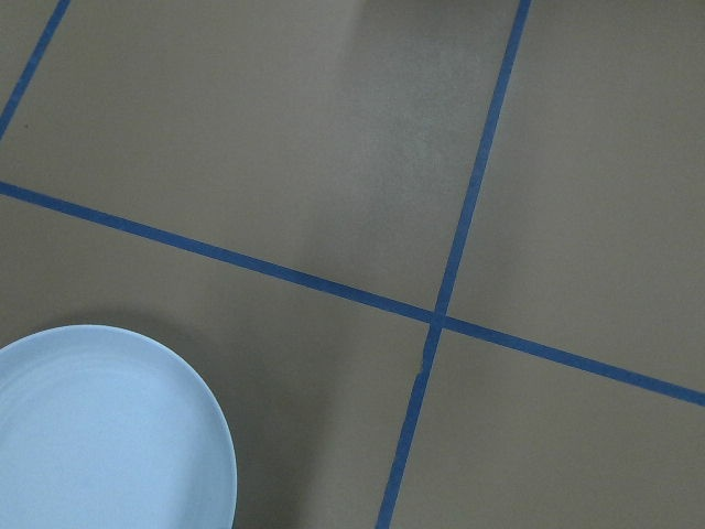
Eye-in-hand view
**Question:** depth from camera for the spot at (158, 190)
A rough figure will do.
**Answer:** 0.43 metres.

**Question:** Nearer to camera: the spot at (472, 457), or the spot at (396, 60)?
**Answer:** The spot at (472, 457).

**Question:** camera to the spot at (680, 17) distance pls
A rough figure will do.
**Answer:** 0.48 metres.

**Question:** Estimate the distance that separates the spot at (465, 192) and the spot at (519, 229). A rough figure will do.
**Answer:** 0.06 metres.

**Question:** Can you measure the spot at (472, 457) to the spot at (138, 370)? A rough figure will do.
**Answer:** 0.26 metres.

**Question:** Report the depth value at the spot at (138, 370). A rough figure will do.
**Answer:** 0.39 metres.

